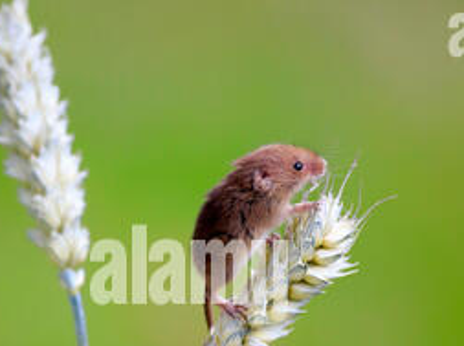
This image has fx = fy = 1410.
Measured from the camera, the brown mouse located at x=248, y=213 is 15.3 in away.
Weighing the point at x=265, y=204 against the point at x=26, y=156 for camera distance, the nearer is the point at x=26, y=156.
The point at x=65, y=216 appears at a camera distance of 12.5 in.
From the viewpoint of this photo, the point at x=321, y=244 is 13.7 in away.
